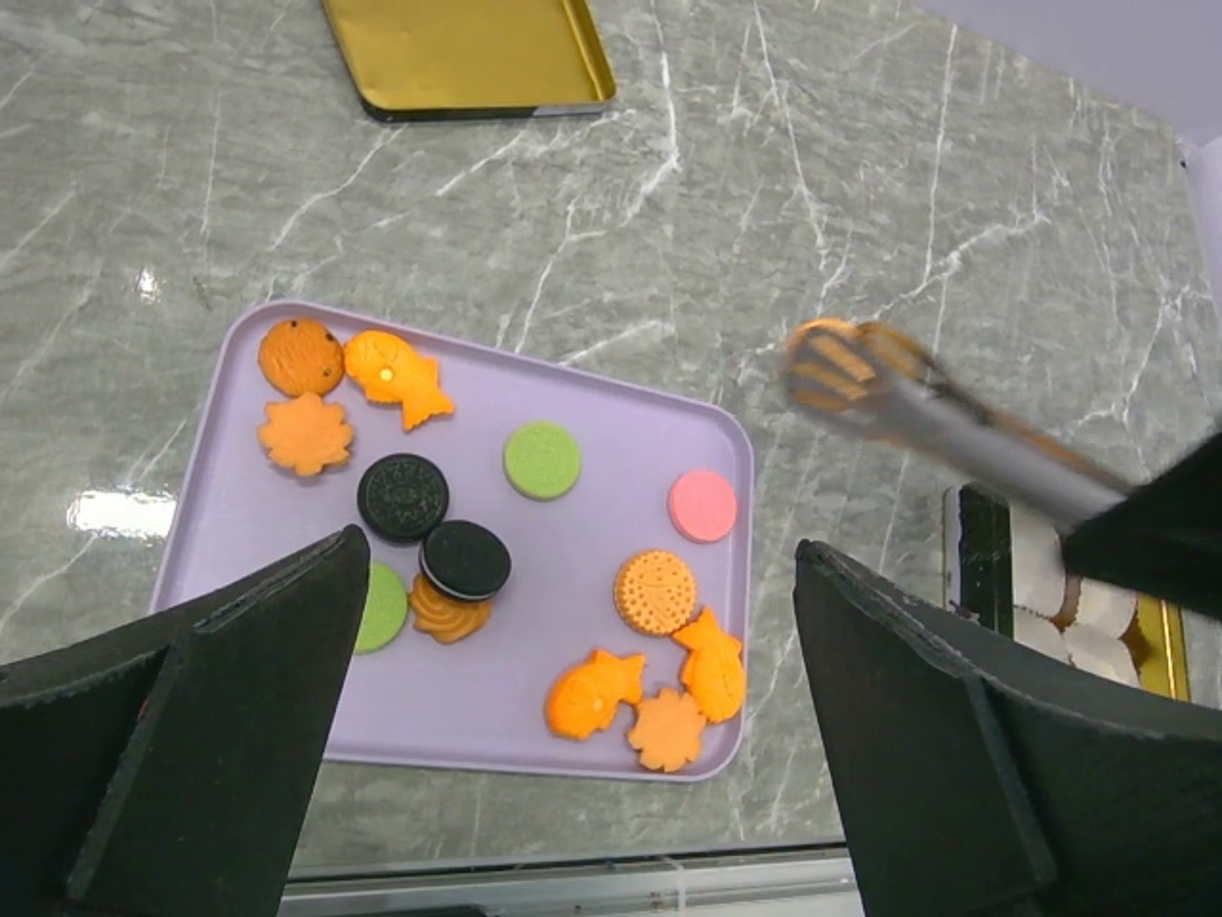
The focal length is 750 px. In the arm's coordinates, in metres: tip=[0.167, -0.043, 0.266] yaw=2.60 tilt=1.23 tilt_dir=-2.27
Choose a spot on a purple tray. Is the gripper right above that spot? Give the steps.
Purple tray: at (573, 411)
Where the gripper would land: (396, 639)
Offset right in the picture ≈ 0.090 m
Offset up in the picture ≈ 0.135 m
Picture right, in the arm's axes = (cos(yaw), sin(yaw)) = (cos(2.60), sin(2.60)) = (-0.857, 0.516)
Picture up, in the arm's axes = (-sin(yaw), cos(yaw)) = (-0.516, -0.857)
Move = offset right · picture right + offset up · picture up = 0.090 · (-0.857, 0.516) + 0.135 · (-0.516, -0.857) = (-0.147, -0.069) m
New position = tip + move = (0.167, -0.043) + (-0.147, -0.069) = (0.020, -0.112) m
Length of the move = √((-0.147)² + (-0.069)²) = 0.162 m
Lined up (within 0.02 m)? 0.162 ≥ 0.02, so no
